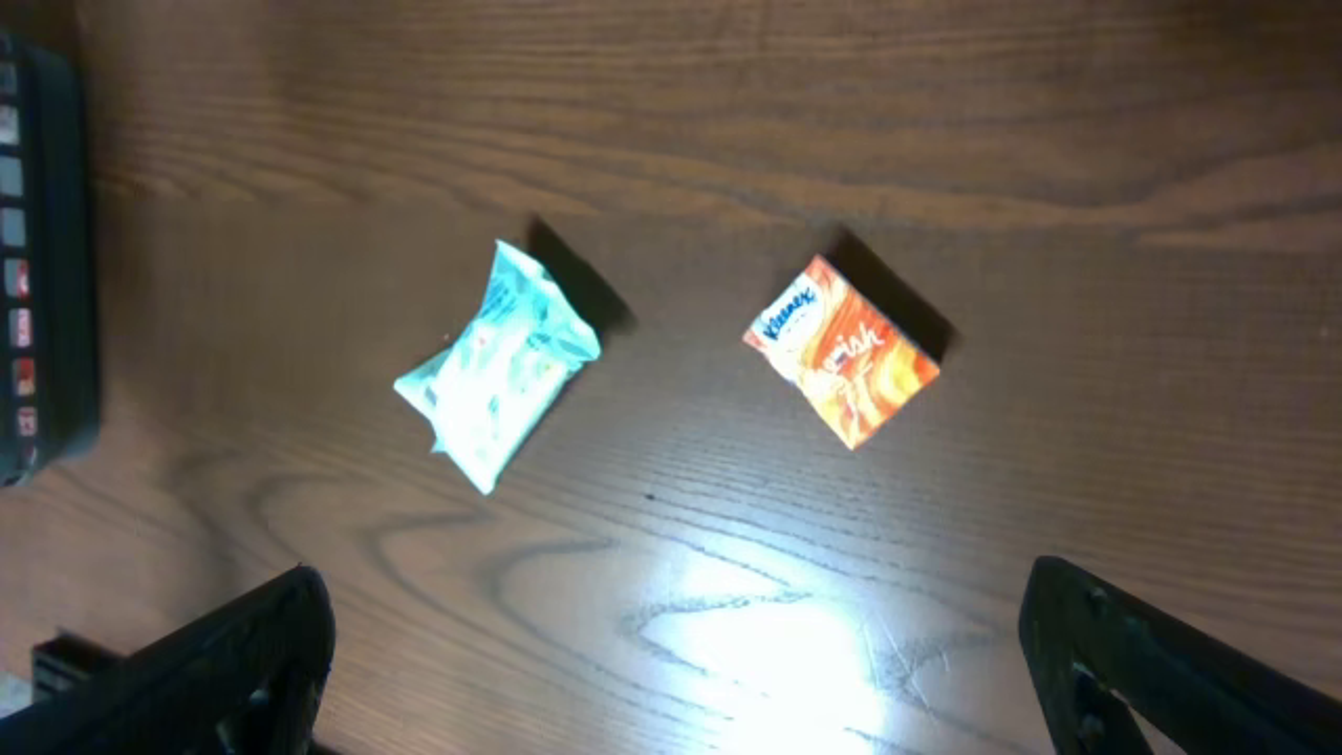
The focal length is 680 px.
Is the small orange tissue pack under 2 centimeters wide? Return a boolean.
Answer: False
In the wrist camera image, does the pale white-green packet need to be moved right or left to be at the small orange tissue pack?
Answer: Right
